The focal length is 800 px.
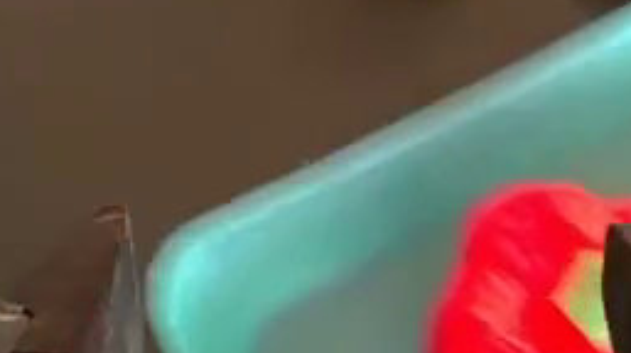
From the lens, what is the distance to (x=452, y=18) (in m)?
0.288

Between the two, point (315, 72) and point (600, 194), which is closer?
point (600, 194)

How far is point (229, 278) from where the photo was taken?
8.61 inches

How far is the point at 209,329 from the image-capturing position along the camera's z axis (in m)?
0.221

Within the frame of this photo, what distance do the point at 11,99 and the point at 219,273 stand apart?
0.122 meters

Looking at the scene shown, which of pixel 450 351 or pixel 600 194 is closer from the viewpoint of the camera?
pixel 450 351

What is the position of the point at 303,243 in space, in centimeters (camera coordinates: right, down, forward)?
(-0.3, 1.9, 22.5)

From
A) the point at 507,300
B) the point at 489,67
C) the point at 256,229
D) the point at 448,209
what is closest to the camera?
the point at 507,300

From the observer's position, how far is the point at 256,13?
0.295 meters

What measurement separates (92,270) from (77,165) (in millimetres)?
196

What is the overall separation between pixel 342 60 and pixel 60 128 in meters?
0.101

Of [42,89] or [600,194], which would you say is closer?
[600,194]

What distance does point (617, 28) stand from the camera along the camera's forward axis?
0.213m

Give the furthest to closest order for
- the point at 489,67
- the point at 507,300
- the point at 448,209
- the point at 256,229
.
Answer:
the point at 489,67
the point at 448,209
the point at 256,229
the point at 507,300

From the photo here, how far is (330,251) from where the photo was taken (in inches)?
9.38

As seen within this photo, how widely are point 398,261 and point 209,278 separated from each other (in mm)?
66

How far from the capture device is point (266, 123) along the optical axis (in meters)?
0.277

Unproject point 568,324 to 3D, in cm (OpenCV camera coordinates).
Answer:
(5.5, 3.2, 17.3)

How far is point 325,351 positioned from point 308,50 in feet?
0.353

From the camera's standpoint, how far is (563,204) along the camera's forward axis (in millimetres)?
183

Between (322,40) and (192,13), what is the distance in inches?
1.97

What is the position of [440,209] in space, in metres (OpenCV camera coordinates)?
(0.039, 0.010, 0.248)

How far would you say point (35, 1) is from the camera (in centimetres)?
30.5
